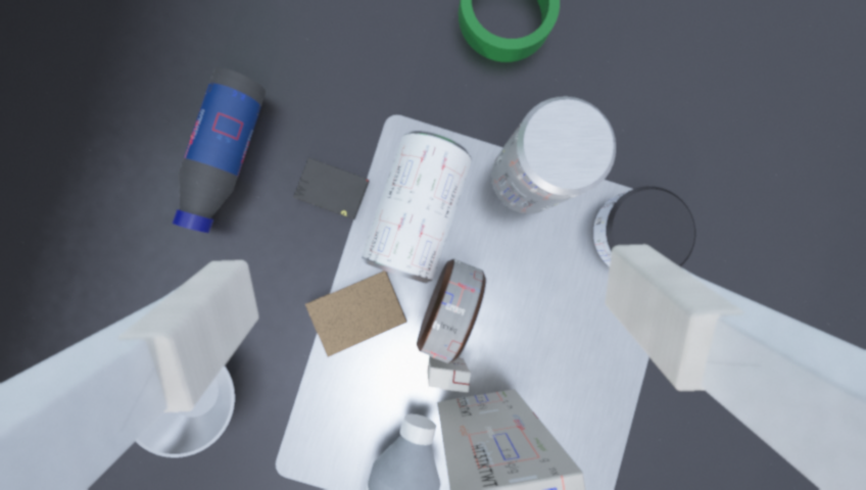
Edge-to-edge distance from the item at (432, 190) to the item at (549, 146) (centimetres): 2.4 centimeters
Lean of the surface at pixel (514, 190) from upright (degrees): 0 degrees
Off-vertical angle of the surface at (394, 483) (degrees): 54 degrees
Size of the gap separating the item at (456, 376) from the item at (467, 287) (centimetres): 0.4 centimeters
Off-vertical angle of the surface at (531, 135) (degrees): 90 degrees
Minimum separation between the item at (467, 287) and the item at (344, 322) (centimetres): 1.2 centimeters
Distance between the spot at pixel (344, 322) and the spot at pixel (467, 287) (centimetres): 12.9 centimeters
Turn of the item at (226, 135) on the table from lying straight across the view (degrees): 74 degrees
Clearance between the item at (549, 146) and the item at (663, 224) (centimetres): 4.0 centimeters
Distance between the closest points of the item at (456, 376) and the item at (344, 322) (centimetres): 3.7 centimeters
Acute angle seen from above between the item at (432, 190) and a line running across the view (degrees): 72 degrees
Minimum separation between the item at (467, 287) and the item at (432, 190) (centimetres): 0.6 centimeters
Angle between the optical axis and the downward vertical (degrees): 4 degrees
